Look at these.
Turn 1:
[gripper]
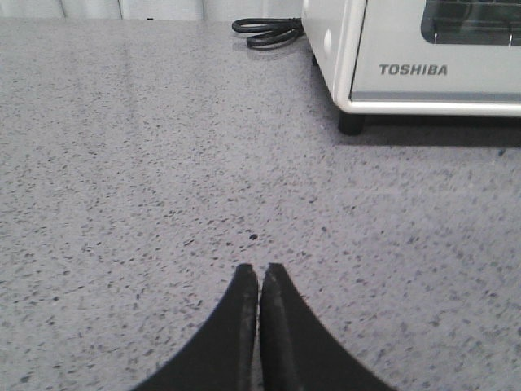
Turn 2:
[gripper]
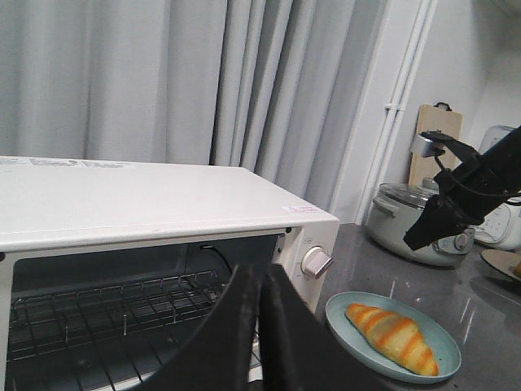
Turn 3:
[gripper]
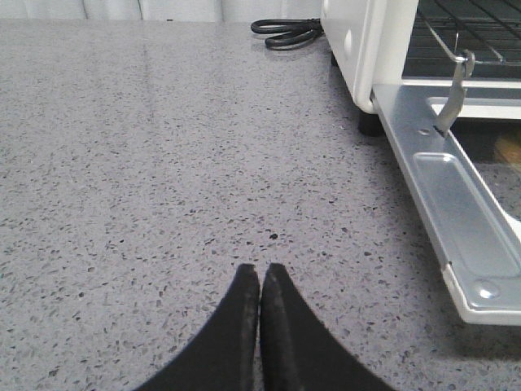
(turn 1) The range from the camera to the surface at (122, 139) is 27.6 centimetres.
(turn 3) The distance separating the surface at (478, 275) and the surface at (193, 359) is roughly 10.4 centimetres.
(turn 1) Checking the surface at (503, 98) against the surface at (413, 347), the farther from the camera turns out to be the surface at (503, 98).
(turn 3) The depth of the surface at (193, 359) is 6.8 centimetres.
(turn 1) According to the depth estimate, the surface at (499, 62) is 22.6 centimetres from the camera.
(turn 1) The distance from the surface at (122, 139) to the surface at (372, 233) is 17.7 centimetres.
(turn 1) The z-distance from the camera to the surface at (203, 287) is 17.3 centimetres.
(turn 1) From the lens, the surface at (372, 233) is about 20.1 centimetres away.
